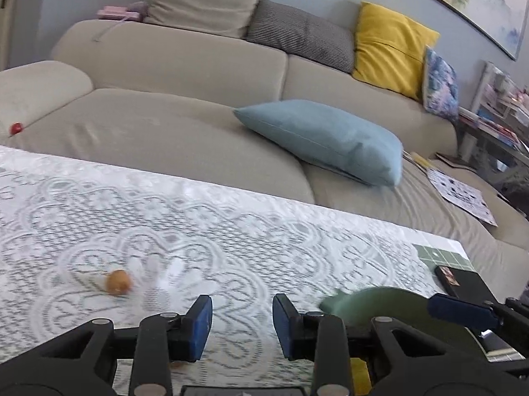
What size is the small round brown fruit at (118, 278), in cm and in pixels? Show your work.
Physical size: about 2.5 cm
Endpoints: (118, 269), (118, 295)
Size in the image = 295 - 269 = 26 px
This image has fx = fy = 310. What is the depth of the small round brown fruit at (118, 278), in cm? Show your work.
Distance from the camera = focal length * physical size / size in the image = 310 * 2.5 / 26 = 29.8 cm
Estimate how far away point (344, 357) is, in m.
0.075
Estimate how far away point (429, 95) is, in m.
1.183
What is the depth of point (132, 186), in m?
0.475
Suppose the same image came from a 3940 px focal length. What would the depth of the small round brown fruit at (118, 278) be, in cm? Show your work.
Distance from the camera = focal length * physical size / size in the image = 3940 * 2.5 / 26 = 378.8 cm
